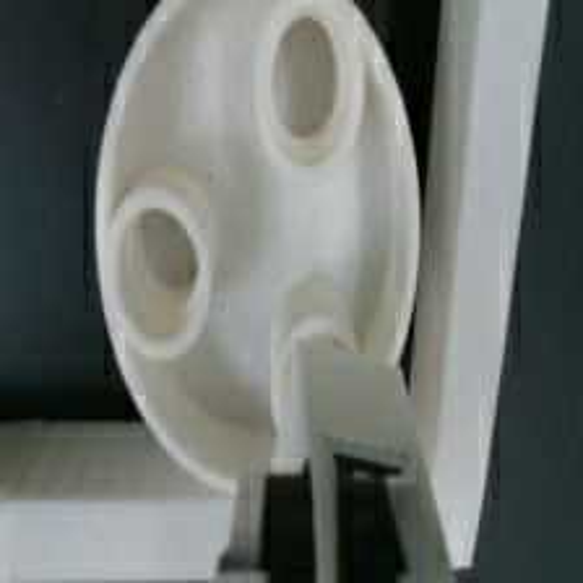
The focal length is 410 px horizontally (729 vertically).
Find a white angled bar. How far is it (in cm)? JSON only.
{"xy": [488, 58], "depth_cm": 12.1}
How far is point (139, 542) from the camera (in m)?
0.147
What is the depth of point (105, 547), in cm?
14.7
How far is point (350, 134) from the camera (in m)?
0.131
